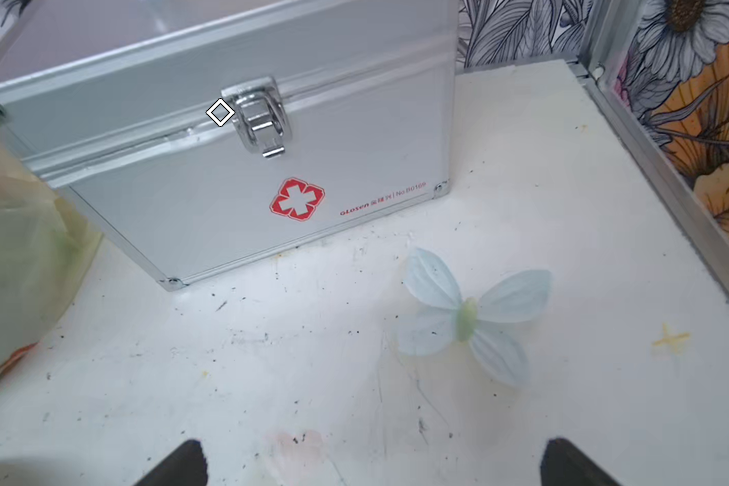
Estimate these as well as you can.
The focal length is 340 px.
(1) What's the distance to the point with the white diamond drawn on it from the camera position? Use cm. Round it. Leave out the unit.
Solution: 19
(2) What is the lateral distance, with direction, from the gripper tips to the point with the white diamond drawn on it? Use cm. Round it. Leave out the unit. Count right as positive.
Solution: -8
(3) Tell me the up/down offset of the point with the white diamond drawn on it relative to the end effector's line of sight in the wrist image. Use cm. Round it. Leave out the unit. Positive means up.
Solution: 7
